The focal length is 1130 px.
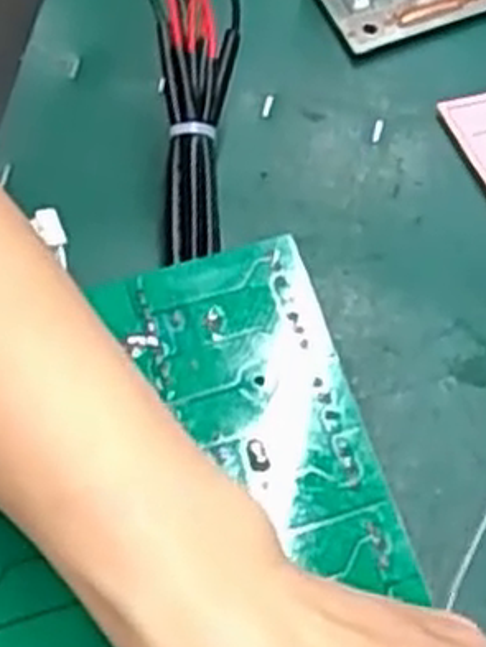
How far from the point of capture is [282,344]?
352mm

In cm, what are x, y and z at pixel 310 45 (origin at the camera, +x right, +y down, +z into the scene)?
(2.9, -12.0, 48.0)

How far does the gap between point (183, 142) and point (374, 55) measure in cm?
11.4

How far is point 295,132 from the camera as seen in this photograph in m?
0.462

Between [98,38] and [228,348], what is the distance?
17.6 centimetres

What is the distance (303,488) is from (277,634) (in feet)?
0.276

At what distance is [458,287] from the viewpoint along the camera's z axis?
1.396ft

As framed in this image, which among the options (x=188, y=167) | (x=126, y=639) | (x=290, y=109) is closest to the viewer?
(x=126, y=639)

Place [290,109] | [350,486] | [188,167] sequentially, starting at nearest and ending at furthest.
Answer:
[350,486], [188,167], [290,109]

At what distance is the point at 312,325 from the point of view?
0.356 metres

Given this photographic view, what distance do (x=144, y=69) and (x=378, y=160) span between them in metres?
0.102

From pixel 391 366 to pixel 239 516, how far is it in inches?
6.04

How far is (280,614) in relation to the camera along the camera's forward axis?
0.258m

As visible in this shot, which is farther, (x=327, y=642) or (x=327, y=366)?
(x=327, y=366)

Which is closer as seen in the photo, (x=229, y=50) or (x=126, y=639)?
(x=126, y=639)

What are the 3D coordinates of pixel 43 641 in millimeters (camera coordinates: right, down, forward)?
(-54, 86, 315)

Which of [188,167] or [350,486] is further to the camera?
[188,167]

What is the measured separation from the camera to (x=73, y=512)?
0.254 metres

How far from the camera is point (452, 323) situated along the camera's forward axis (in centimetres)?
41.9

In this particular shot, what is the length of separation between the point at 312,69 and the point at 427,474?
7.13 inches

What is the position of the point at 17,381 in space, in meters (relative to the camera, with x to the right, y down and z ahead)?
(-0.051, 0.013, 0.258)

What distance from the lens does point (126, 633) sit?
254 mm

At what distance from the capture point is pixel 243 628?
0.831 feet
